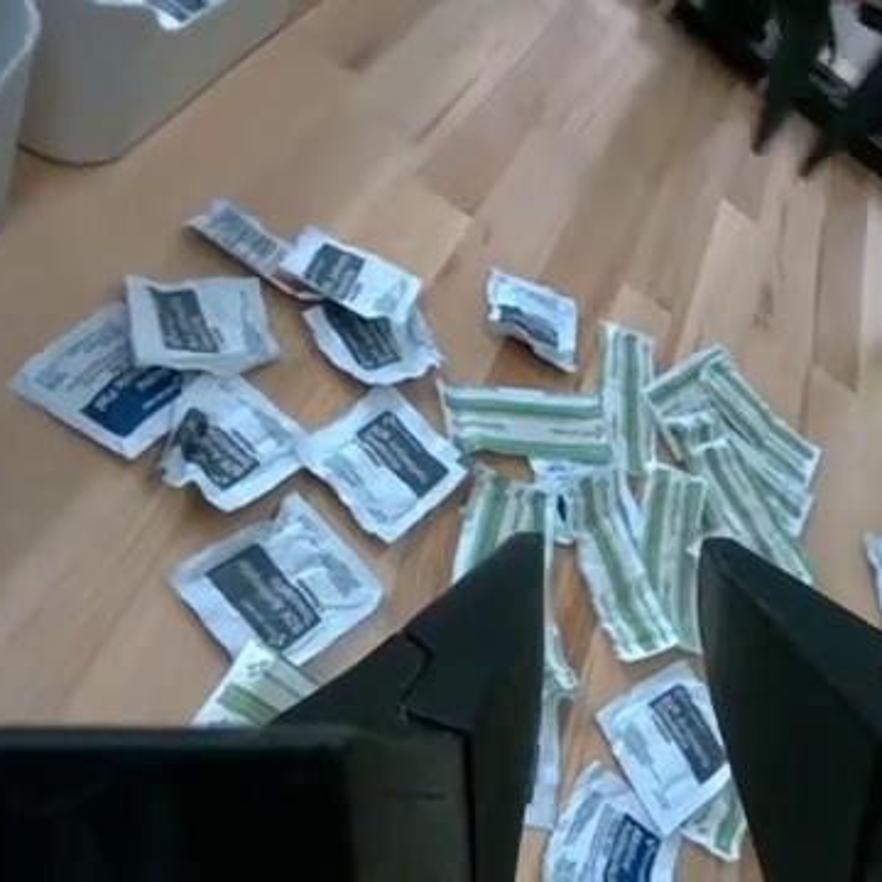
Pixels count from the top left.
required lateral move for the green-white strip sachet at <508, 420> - left
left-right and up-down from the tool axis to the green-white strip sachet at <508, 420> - left 34 millimetres, then down 55 millimetres
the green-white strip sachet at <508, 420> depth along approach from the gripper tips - 242 millimetres
